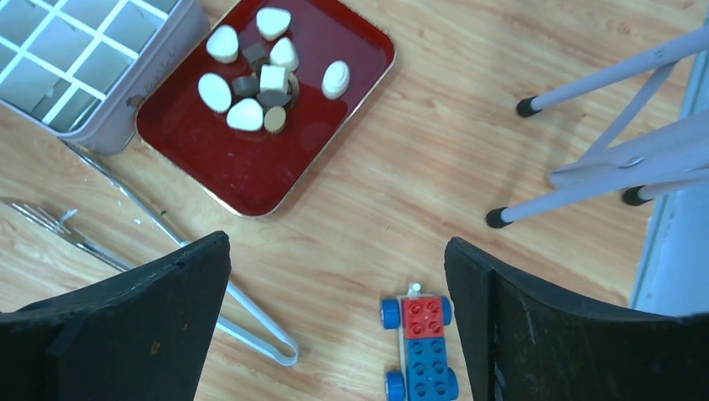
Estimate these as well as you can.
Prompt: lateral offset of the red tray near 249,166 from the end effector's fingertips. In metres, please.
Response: Left: 0.095 m.

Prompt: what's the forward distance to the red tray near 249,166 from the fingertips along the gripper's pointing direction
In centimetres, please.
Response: 16.9 cm.

